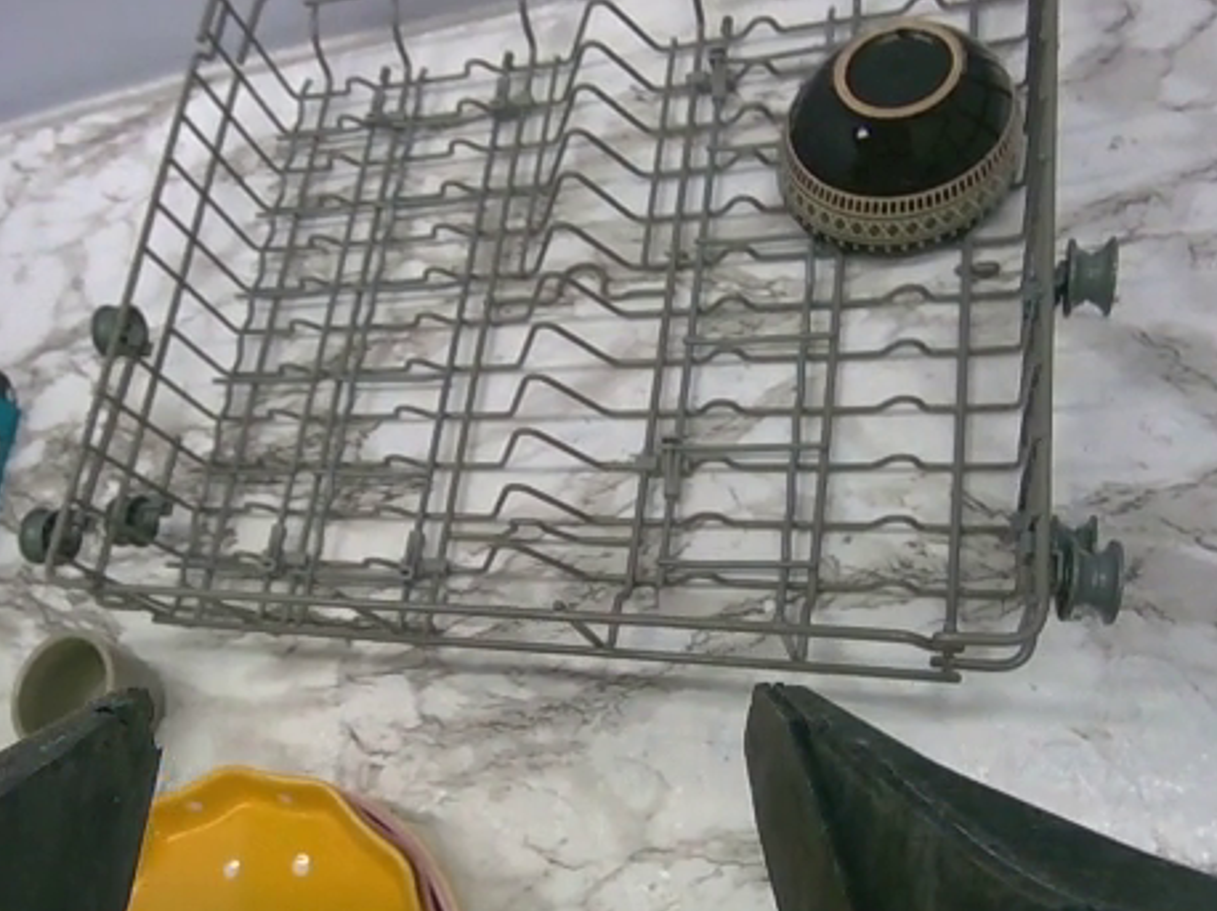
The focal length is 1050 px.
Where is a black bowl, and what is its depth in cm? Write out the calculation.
Location: (904, 123)
Edges: (785, 135), (1021, 135)
Apparent size = 1021 - 785 = 236 px
Physical size ≈ 10.4 cm
Distance = focal length · physical size / apparent size = 1050 · 10.4 / 236 = 46.3 cm
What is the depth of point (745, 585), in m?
0.48
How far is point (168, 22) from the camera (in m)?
0.72
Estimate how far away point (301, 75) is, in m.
0.70
